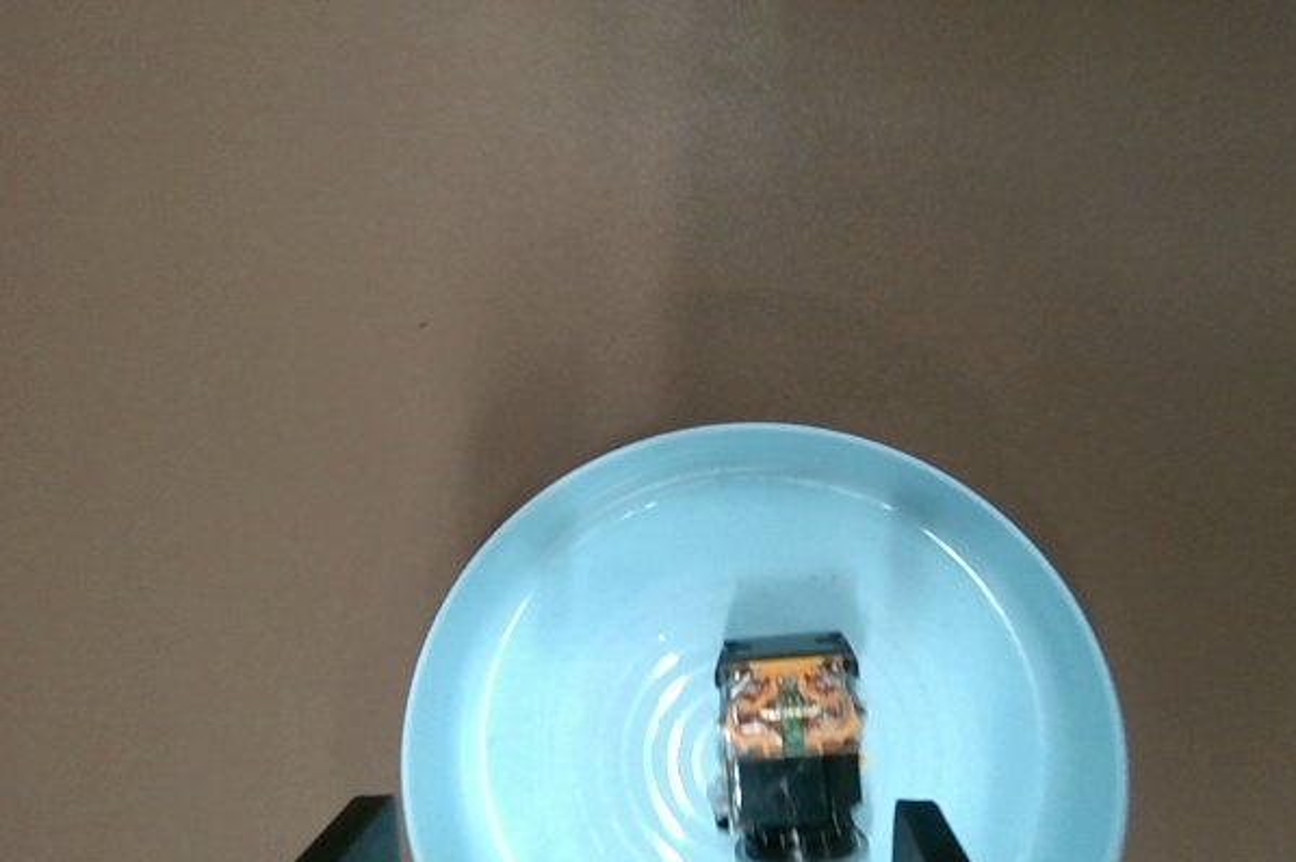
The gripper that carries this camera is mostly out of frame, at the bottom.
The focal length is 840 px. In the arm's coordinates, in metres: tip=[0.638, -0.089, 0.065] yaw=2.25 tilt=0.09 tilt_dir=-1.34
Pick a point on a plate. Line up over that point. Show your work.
Plate: pixel (571, 845)
Where the gripper would land: (682, 747)
Error right in the picture ≈ -0.031 m
Error up in the picture ≈ -0.028 m
Picture right, in the arm's axes = (cos(yaw), sin(yaw)) = (cos(2.25), sin(2.25)) = (-0.628, 0.778)
Picture up, in the arm's axes = (-sin(yaw), cos(yaw)) = (-0.778, -0.628)
Move = error right × picture right + error up × picture up = -0.031 × (-0.628, 0.778) + (-0.028) × (-0.778, -0.628) = (0.041, -0.007) m
Target = tip + move = (0.638, -0.089) + (0.041, -0.007) = (0.679, -0.096) m
Length of the move = √(0.041² + (-0.007)²) = 0.042 m
Already lined up (within 0.02 m)? 0.042 ≥ 0.02, so no
